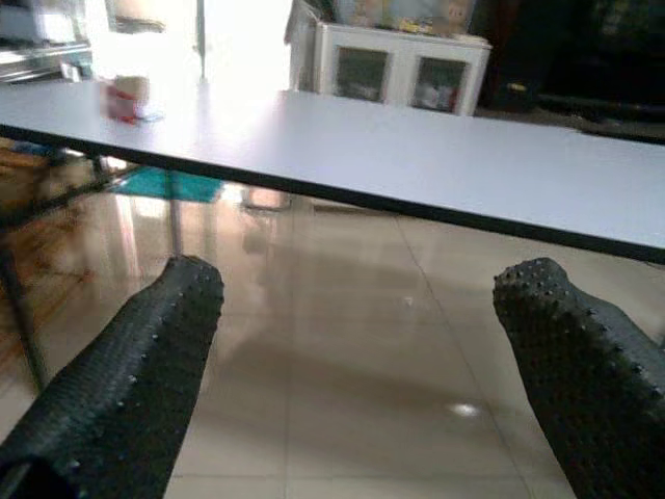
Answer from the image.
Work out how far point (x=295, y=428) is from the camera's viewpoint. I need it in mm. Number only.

943

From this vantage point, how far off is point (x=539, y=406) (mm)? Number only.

83

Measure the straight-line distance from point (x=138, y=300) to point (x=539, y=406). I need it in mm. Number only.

79

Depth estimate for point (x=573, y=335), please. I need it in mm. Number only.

75

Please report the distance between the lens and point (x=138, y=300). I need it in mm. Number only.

76

